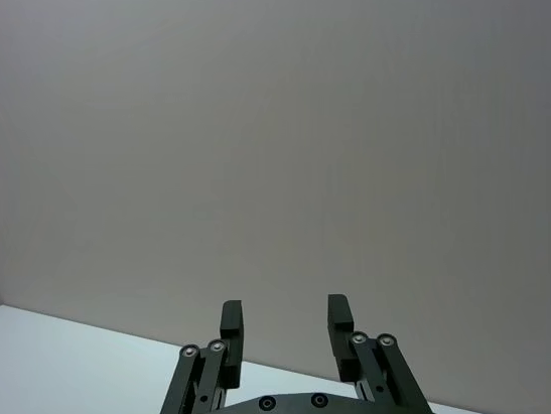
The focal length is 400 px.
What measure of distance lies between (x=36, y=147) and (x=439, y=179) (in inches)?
22.55

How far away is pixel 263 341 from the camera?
0.546 m

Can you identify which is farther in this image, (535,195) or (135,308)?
(135,308)

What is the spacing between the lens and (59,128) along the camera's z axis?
0.568 meters

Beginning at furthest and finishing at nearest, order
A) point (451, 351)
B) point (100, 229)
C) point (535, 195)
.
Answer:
point (100, 229), point (451, 351), point (535, 195)

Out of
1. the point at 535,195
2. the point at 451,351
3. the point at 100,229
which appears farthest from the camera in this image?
the point at 100,229

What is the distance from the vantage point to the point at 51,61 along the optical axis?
539mm

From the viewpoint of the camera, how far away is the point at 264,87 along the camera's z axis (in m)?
0.436

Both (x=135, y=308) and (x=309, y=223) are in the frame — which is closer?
(x=309, y=223)

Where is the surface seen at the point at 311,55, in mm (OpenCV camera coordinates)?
(38, -157, 406)

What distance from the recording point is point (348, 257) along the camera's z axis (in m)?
0.462

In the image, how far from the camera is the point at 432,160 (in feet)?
1.286

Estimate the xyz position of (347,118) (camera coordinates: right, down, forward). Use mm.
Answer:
(75, -93, 413)

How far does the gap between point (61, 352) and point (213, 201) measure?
333 millimetres

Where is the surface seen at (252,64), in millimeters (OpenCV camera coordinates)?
(-26, -157, 433)

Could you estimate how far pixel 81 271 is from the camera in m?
0.649

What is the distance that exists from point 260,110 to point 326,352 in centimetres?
31.1

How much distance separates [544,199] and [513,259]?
6.6 cm

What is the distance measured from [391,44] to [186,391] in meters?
0.356

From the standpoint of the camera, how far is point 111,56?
19.61 inches

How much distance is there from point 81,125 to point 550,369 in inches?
25.06

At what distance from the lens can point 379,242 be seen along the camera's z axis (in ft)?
1.447
